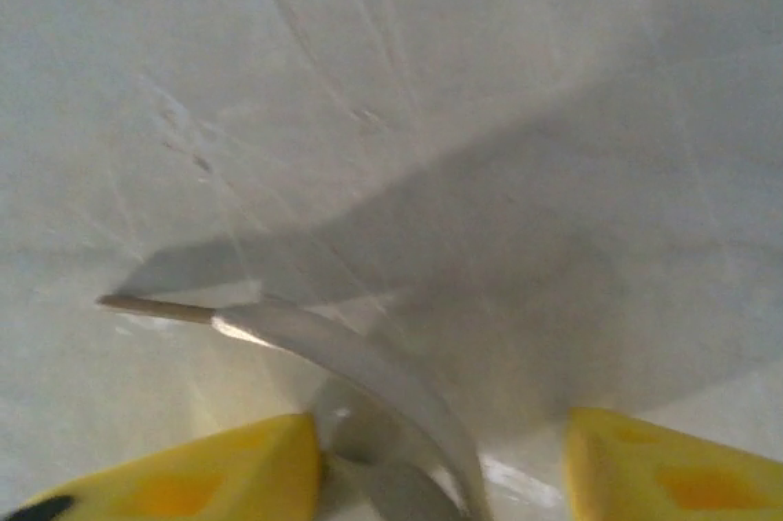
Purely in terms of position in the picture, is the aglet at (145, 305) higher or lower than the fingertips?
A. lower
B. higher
B.
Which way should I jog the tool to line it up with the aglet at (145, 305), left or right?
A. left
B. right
A.
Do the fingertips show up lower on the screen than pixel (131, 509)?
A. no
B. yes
A.
